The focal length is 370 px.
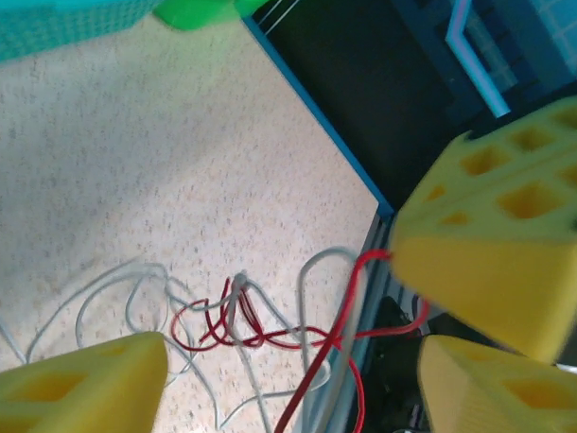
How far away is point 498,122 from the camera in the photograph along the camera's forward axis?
101 millimetres

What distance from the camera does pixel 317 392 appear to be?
12.79 inches

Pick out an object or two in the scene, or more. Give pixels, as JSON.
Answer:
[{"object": "red cable", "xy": [309, 379]}]

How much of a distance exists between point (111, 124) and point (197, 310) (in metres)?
0.161

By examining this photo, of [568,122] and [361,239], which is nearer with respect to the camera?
[568,122]

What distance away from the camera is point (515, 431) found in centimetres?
5.6

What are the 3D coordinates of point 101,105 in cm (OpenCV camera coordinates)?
(-14.9, -8.8, 29.1)

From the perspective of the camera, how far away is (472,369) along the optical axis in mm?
71

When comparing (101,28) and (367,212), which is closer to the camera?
(101,28)

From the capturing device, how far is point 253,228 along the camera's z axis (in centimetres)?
35.3

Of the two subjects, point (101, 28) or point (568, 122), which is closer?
point (568, 122)

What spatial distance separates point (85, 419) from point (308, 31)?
593 millimetres

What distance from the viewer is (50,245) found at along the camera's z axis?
220mm

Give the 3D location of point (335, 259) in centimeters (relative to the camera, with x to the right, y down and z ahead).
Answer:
(5.4, 5.0, 42.8)

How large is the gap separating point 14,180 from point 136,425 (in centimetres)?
20.7

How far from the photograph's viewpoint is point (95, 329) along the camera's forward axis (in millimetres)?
217

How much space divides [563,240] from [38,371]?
10.0 centimetres

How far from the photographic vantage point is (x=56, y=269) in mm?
216
